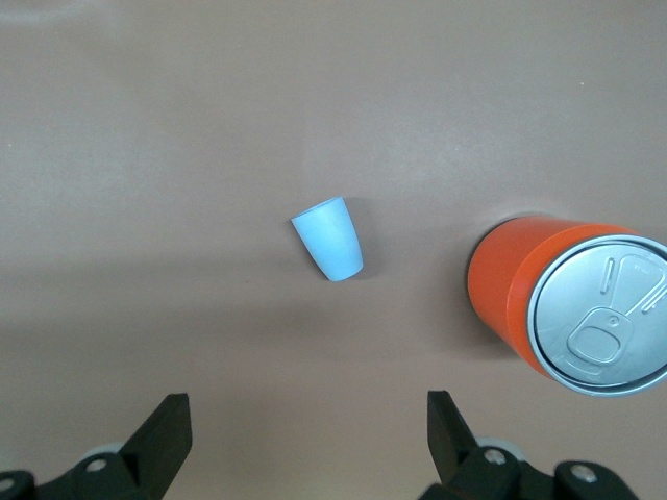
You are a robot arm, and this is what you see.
Figure out the distance from the fingertips to the light-blue cup.
Answer:
385 mm from the fingertips.
